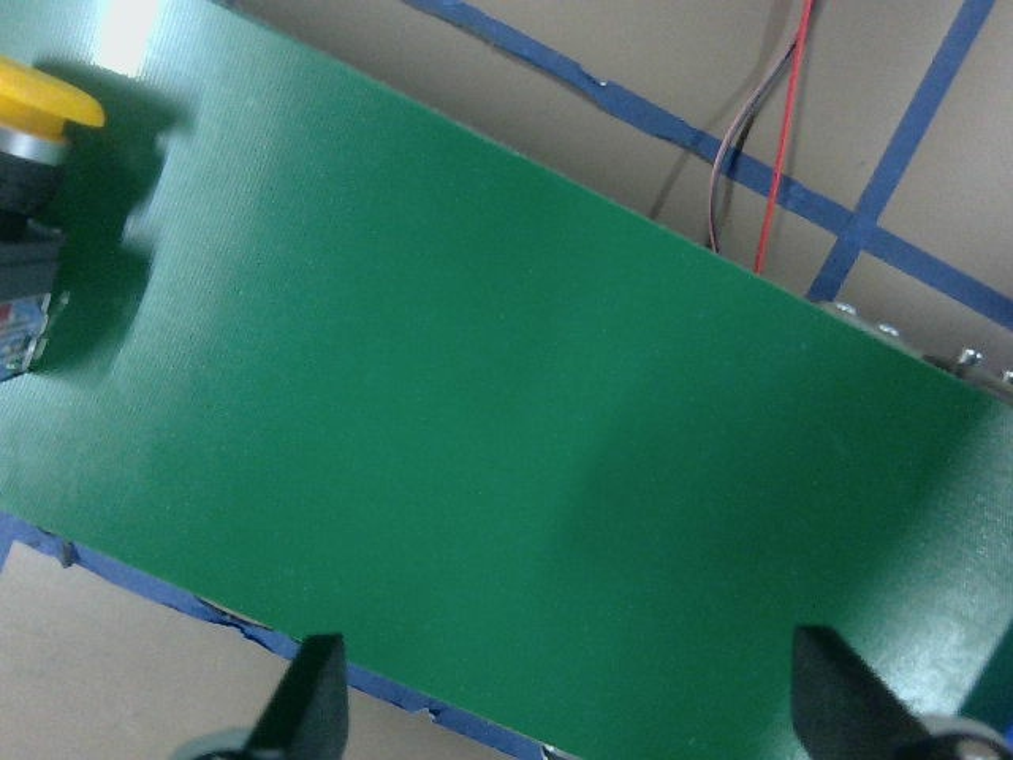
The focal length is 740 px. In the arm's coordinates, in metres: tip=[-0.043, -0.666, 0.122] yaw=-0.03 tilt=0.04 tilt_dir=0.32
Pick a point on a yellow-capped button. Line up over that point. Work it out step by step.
Yellow-capped button: at (40, 102)
Spot straight below the gripper: (545, 566)
Gap right in the picture ≈ -0.113 m
Gap up in the picture ≈ 0.121 m
Picture right, in the arm's axes = (cos(yaw), sin(yaw)) = (cos(-0.03), sin(-0.03)) = (1.000, -0.030)
Picture up, in the arm's axes = (-sin(yaw), cos(yaw)) = (0.030, 1.000)
Move = gap right × picture right + gap up × picture up = -0.113 × (1.000, -0.030) + 0.121 × (0.030, 1.000) = (-0.109, 0.124) m
New position = tip + move = (-0.043, -0.666) + (-0.109, 0.124) = (-0.152, -0.542) m
Distance to move = √((-0.109)² + 0.124²) = 0.165 m
Lined up before the move (within 0.02 m)? 0.165 ≥ 0.02, so no
